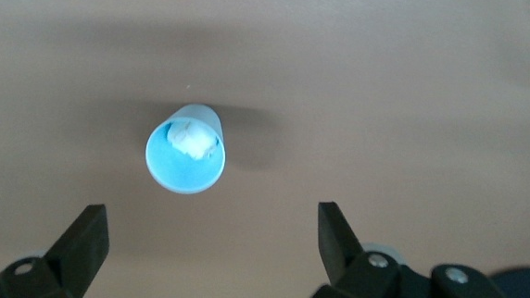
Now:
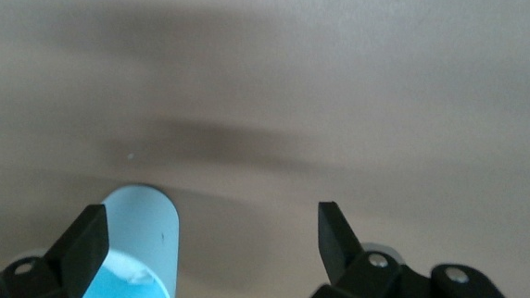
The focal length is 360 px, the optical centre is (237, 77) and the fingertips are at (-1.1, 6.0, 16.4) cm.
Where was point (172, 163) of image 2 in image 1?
[215, 88]
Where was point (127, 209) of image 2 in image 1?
[191, 112]
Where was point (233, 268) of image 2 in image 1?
[257, 155]
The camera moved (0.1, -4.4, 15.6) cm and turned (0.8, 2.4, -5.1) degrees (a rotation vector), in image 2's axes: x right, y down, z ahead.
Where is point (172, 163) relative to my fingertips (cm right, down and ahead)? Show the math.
Match in image 1: (215, 88)
Lens distortion: small
Corrected for the turn = (215, 88) rotated by (-0.8, -2.4, 5.1) degrees = (199, 90)
Disparity in y = 90 − 163 = -73 px
Pixels from centre = 90 − 77 = 13 px
Depth = (focal length × move down − pixels from centre × move ahead) ÷ disparity = (360 × (-4.4) − 13 × 15.6) ÷ (-73) = (-1584 − 202.8) ÷ (-73) = -1786.8 ÷ (-73) = 24.5 cm
Right of the camera = (x − centre x) × depth ÷ focal length = (172 − 237) × 24.5 ÷ 360 = -4.4 cm
Down from the camera = (y − centre y) × depth ÷ focal length = (163 − 77) × 24.5 ÷ 360 = 5.9 cm
Offset = (right, down, depth) − fingertips = (-4.4, 5.9, 24.5) − (-1.1, 6.0, 16.4) = (-3.3, -0.1, 8.1) cm
Would closing now pinch that exact spot? no
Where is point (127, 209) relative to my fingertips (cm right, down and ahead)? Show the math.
Match in image 1: (191, 112)
Lens distortion: small
Corrected for the turn = (191, 112) rotated by (-0.8, -2.4, 5.1) degrees = (172, 112)
Disparity in y = 112 − 209 = -97 px
Pixels from centre = 112 − 77 = 35 px
Depth = (focal length × move down − pixels from centre × move ahead) ÷ disparity = (360 × (-4.4) − 35 × 15.6) ÷ (-97) = (-1584 − 546) ÷ (-97) = -2130 ÷ (-97) = 22.0 cm
Right of the camera ≈ -6.8 cm
Down from the camera ≈ 8.2 cm
Offset = (right, down, depth) − fingertips = (-6.8, 8.2, 22.0) − (-1.1, 6.0, 16.4) = (-5.7, 2.2, 5.6) cm
Would closing now pinch that exact spot? no
